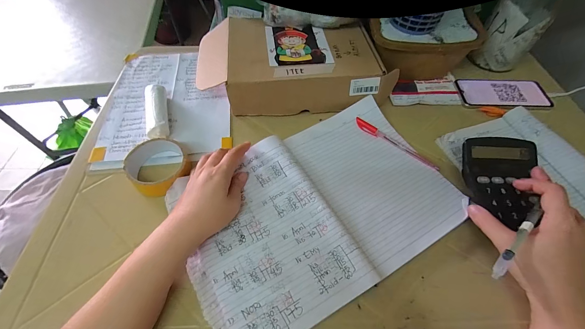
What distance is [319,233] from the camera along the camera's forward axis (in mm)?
337

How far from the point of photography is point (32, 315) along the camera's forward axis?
293 millimetres

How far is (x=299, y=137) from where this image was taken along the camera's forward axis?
43.4 centimetres

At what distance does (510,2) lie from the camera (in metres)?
0.45

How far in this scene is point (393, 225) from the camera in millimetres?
359

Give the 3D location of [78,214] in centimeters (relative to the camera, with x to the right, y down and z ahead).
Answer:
(-30.2, 7.0, 36.7)

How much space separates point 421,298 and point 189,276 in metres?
0.28

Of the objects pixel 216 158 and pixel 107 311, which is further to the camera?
pixel 216 158

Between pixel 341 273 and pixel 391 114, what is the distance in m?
0.30

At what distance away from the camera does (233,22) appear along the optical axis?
0.50 metres

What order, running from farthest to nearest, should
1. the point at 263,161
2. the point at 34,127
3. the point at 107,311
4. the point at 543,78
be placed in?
the point at 34,127, the point at 543,78, the point at 263,161, the point at 107,311

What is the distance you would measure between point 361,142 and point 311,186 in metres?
0.13

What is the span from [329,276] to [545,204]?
0.26 m

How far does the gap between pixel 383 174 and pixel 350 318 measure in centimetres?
20.6

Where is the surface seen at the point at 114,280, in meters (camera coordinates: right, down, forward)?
(-0.178, 0.116, 0.261)

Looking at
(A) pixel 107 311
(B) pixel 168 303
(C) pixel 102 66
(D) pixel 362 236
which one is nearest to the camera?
(A) pixel 107 311

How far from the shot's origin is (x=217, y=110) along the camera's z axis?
47.8 cm

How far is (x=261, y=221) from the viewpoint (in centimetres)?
35.1

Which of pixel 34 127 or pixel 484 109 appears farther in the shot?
pixel 34 127

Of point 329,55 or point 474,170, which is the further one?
point 329,55

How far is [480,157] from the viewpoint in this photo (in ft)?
1.21

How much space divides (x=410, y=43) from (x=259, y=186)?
0.35m

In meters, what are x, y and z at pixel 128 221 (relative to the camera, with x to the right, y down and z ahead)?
(-0.237, 0.082, 0.377)
